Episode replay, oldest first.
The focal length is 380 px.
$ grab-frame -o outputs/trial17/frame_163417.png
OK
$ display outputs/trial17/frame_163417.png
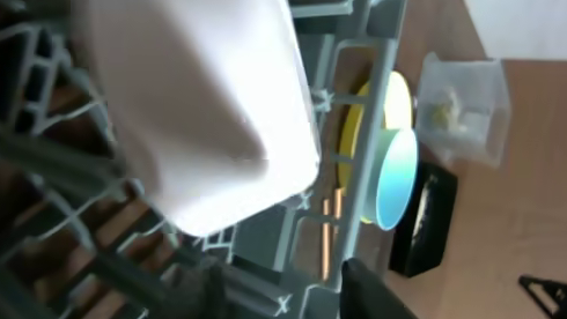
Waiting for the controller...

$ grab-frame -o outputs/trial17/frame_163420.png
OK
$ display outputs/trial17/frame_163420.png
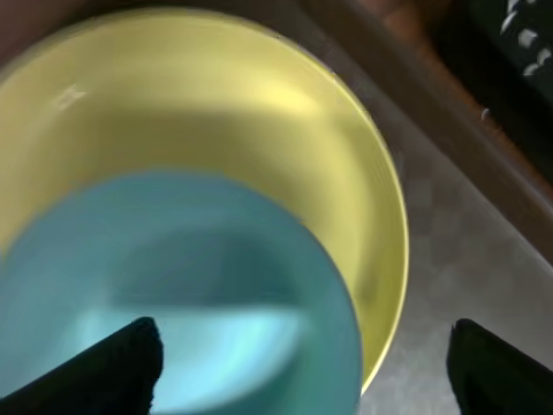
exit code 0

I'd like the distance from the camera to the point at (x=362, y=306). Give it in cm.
14.9
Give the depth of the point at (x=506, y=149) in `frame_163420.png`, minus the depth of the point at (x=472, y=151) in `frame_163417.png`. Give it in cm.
-58.0
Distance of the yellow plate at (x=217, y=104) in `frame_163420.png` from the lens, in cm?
16.5
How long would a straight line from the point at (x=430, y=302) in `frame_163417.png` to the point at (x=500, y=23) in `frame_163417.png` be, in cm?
69.0
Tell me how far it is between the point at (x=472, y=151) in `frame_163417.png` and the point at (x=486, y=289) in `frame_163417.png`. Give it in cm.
50.0
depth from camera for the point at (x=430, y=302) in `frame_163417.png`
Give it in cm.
96.2
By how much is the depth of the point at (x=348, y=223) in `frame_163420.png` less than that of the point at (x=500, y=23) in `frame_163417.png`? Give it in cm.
68.6
